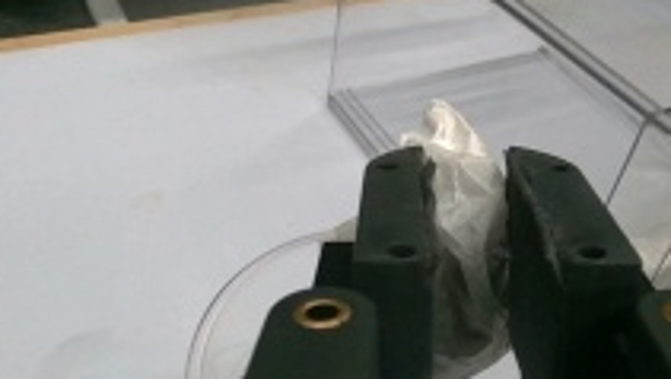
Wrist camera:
Q1. What distance is the single tea bag near (456, 208) from the camera at? I need it in centimetres. Round it. Format: JSON
A1. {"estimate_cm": 10}

Q2. depth from camera for pixel (348, 199)
I need it in centimetres. Round it. Format: JSON
A2. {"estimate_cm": 30}

Q3. How far is pixel (332, 364) from where the picture was taken? I need it in centimetres. Round it. Format: JSON
A3. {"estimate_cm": 6}

Q4. What's the depth of pixel (583, 234) in this frame? I need it in centimetres. Round it. Format: JSON
A4. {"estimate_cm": 8}

Q5. Measure the single tea bag near (456, 208) to pixel (252, 39), straight line. I need it in centimetres. Round it. Format: JSON
A5. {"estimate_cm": 30}

Q6. In terms of depth, which comes first from the camera: pixel (252, 39) or pixel (408, 113)? Format: JSON
A6. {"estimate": "pixel (408, 113)"}

